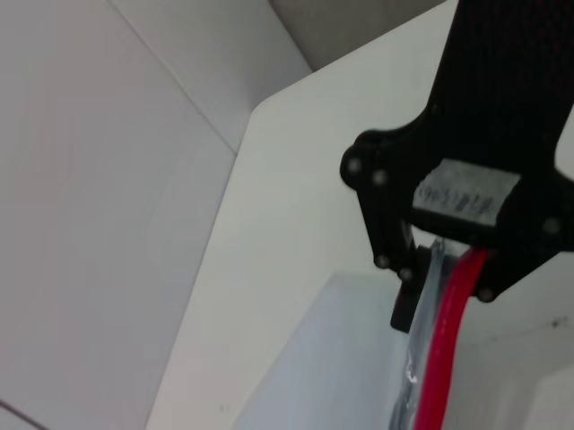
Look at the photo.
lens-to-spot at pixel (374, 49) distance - 565mm
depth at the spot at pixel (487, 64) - 131mm
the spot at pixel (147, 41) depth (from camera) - 533mm
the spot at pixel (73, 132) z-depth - 438mm
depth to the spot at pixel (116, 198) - 461mm
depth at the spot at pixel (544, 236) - 145mm
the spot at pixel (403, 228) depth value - 158mm
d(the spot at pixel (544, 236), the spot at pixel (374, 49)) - 457mm
